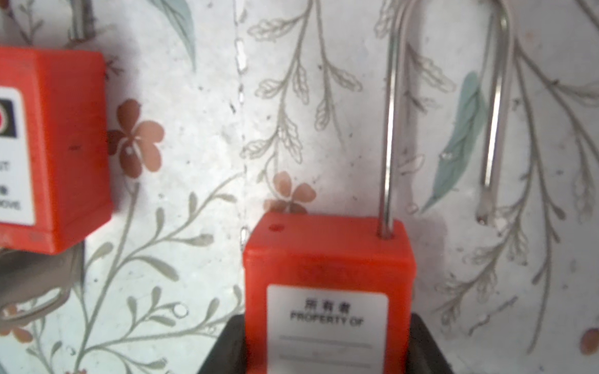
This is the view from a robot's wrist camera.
Depth reading at the surface at x=296, y=310 in centimeters?
about 8 cm
Camera distance of the surface at x=122, y=66 in centimeters?
about 9 cm
What distance is the surface at x=380, y=4 from the camera at in centimeters?
about 8 cm
How far off is the surface at x=330, y=106 from whoever took this picture in centimeters?
about 9 cm
What's the camera's distance to the surface at x=150, y=114 in centimeters?
about 10 cm
What's the as-the-crow-flies distance from the surface at x=330, y=106 to the surface at x=406, y=263 in centimeters?
about 4 cm
